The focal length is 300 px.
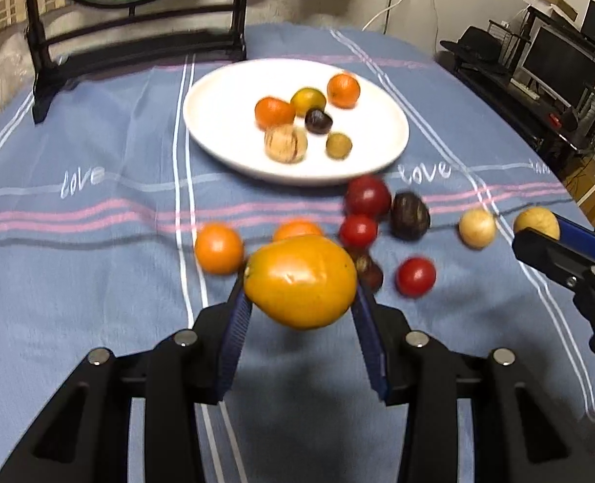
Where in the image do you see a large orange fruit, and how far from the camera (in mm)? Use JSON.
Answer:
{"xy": [300, 280], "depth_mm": 101}

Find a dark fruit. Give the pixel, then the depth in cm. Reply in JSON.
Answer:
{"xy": [408, 215], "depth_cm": 23.7}

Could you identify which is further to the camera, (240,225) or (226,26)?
(226,26)

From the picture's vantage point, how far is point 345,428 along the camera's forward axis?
0.532ft

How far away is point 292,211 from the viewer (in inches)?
10.17

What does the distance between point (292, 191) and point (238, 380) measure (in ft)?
0.556

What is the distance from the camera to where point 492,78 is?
837 millimetres

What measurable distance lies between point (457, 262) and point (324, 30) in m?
0.568

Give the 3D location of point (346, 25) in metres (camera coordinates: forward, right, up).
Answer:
(0.956, 0.199, 0.854)

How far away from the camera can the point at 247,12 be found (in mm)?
851

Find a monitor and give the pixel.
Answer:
(559,60)

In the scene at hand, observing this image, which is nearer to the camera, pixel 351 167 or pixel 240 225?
pixel 240 225

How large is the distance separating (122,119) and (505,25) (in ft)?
5.254

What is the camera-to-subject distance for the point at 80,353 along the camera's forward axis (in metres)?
0.159

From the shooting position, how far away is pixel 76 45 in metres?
0.710

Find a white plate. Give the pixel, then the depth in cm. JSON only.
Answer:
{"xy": [221, 126], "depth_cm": 30.6}

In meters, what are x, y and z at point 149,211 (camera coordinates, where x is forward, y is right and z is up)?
(0.233, -0.126, 0.022)

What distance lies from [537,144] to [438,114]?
0.728 metres

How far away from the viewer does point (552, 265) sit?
0.330 ft

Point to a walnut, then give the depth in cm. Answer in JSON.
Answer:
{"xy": [284, 143], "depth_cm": 26.5}

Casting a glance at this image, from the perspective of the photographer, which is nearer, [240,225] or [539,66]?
[240,225]

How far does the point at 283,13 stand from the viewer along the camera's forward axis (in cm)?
88.0
